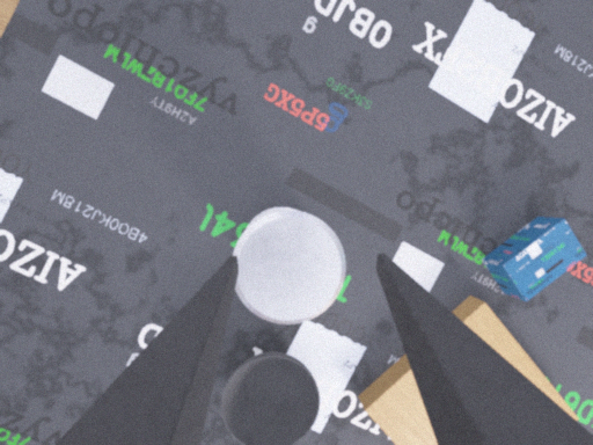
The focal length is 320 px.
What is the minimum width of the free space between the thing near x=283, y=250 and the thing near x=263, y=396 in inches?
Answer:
2.2 in
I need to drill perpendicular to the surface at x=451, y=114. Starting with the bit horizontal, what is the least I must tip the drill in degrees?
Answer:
90 deg
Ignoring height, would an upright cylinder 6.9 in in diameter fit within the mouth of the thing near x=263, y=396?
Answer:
No
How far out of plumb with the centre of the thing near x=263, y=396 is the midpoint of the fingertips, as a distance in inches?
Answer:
6.1 in
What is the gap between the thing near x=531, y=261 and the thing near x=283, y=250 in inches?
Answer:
6.7 in
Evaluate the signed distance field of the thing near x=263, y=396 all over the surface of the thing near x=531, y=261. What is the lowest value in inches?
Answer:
8.1 in
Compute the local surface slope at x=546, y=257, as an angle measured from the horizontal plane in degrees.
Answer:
0 deg
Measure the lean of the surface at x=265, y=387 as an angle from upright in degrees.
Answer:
90 deg
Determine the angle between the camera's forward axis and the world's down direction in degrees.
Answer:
7 deg
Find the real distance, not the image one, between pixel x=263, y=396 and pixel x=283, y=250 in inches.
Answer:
7.7 in
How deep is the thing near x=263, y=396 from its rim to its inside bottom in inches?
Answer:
1.3 in
